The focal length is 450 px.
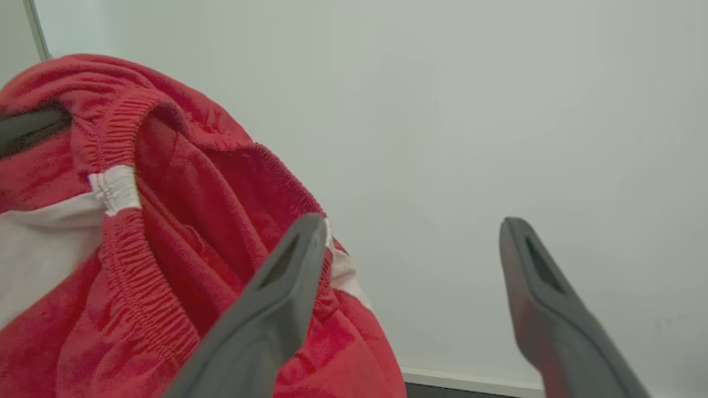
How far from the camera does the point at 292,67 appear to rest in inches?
29.73

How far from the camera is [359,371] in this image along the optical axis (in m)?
0.248

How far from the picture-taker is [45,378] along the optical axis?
7.88 inches

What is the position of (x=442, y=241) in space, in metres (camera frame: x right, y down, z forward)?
(0.145, 0.070, 0.727)

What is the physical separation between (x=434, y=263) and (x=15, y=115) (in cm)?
62.1

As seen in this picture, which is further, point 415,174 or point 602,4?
point 415,174

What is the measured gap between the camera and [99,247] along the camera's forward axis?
21.6cm

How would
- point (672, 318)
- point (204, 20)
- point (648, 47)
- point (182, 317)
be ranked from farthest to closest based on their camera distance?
point (204, 20) > point (672, 318) > point (648, 47) > point (182, 317)

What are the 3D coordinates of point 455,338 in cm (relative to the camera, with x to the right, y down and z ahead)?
(17.8, 24.8, 77.9)

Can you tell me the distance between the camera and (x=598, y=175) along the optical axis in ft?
1.888

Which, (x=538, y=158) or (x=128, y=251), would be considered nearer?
(x=128, y=251)

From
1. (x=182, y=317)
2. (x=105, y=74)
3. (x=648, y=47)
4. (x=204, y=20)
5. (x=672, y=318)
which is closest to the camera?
(x=182, y=317)

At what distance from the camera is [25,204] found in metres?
0.211

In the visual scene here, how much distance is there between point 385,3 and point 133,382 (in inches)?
23.40

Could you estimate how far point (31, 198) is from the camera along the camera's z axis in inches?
8.36

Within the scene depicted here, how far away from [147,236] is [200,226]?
0.091 feet

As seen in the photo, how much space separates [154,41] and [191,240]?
0.769 metres

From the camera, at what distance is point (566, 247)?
0.628 m

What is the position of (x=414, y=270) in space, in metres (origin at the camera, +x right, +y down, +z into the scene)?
(0.104, 0.125, 0.774)

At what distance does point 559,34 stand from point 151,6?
2.320ft

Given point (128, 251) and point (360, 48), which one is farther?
point (360, 48)

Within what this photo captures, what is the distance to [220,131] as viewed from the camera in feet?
0.859
